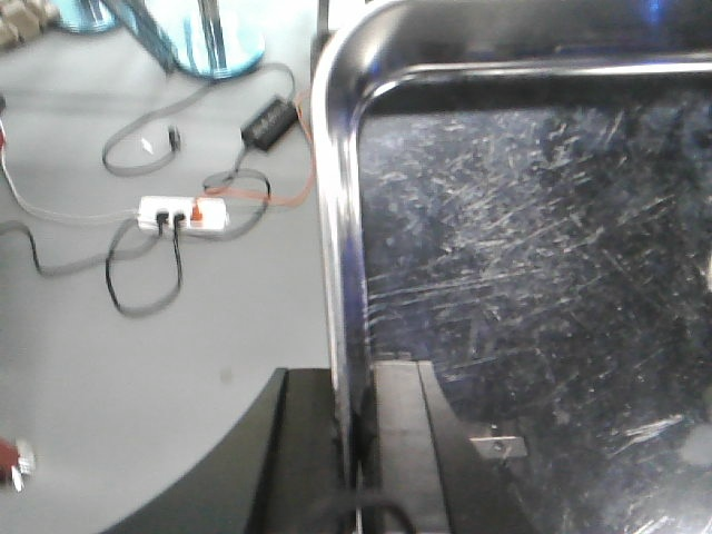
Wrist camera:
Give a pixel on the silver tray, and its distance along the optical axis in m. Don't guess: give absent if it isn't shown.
x=534, y=256, 0.198m
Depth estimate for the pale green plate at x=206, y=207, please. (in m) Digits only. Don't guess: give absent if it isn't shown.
absent
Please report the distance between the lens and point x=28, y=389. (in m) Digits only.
1.135
